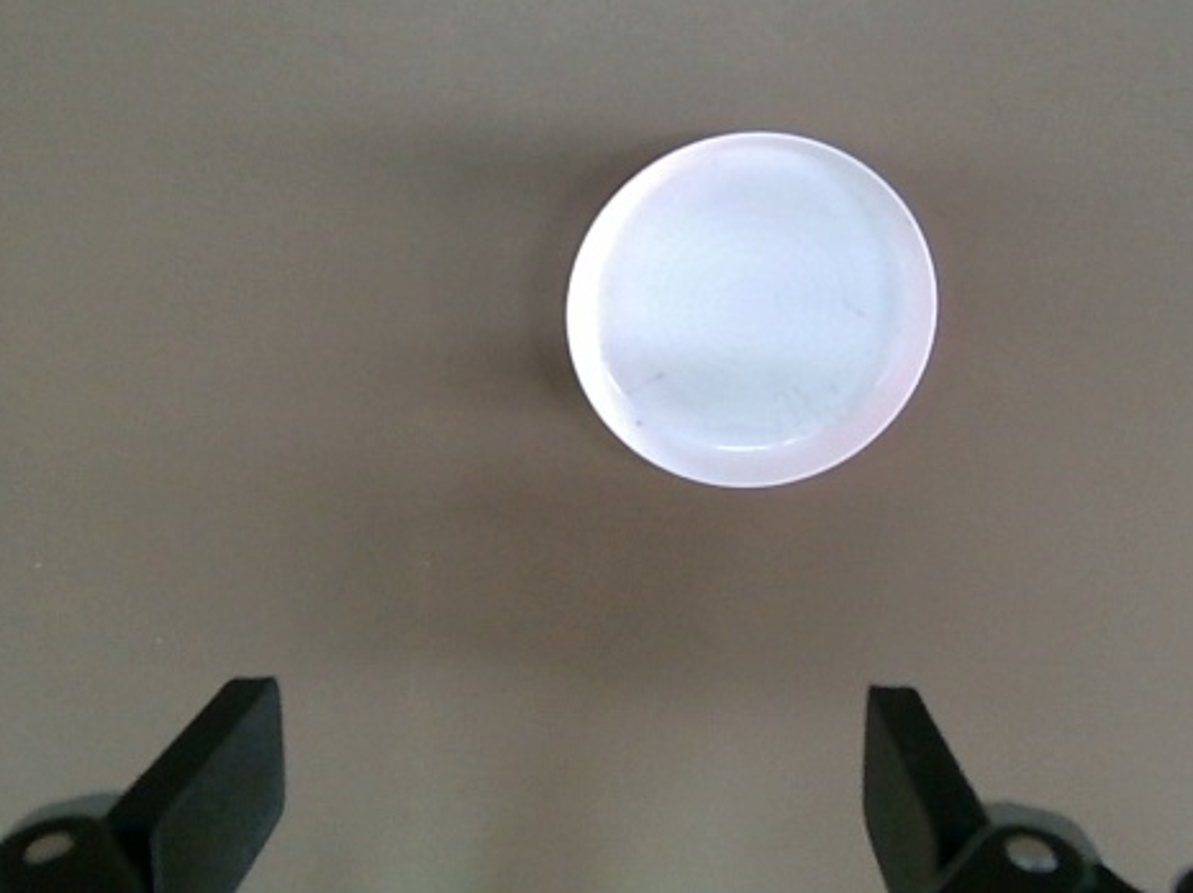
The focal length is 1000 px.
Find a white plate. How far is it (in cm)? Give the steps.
Position in the image: (753, 293)
Edge pixels: (568, 310), (935, 310)
Size in the image = 935 - 568 = 367 px
Real size ≈ 18.4 cm
Distance = focal length · real size / size in the image = 1000 · 18.4 / 367 = 50.1 cm
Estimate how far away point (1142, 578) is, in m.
0.569
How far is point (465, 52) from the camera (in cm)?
47.1
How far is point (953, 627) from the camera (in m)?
0.577
